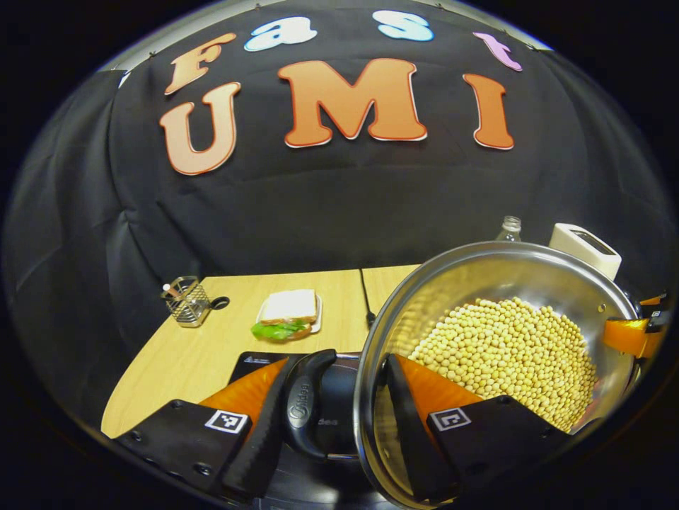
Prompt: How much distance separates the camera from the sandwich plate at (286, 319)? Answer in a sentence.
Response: The distance between the camera and the sandwich plate at (286, 319) comes out to 37.2 cm.

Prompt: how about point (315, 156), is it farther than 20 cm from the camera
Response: yep

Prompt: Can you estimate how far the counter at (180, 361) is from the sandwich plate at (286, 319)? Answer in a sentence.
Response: Measured point to point, the sandwich plate at (286, 319) and the counter at (180, 361) are 24.5 cm apart.

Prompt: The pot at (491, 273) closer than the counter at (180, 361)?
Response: yep

